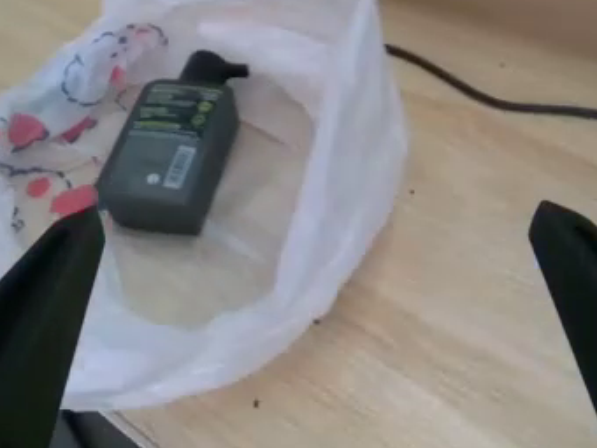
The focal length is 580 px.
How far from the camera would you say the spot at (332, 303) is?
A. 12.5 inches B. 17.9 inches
A
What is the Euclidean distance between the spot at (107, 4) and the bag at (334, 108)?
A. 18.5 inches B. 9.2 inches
B
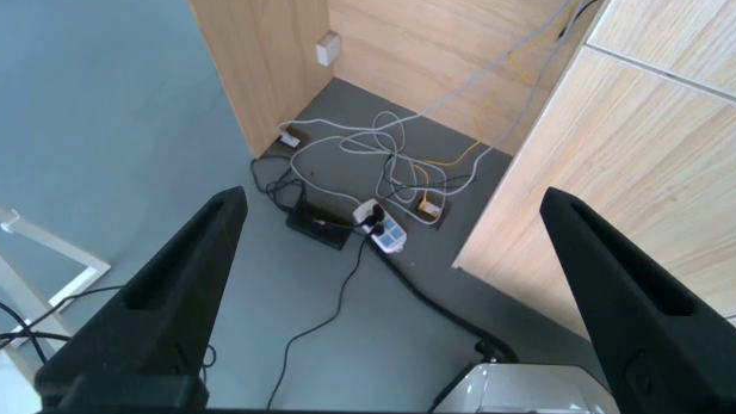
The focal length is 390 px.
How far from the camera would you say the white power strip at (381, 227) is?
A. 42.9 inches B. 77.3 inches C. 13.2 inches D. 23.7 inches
A
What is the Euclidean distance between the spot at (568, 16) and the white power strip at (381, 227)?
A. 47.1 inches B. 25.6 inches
B
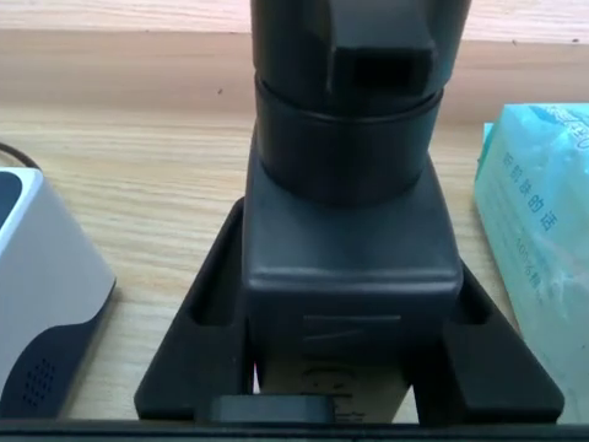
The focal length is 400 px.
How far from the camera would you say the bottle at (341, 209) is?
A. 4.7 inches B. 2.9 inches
B
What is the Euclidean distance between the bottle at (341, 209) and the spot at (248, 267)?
0.8 inches
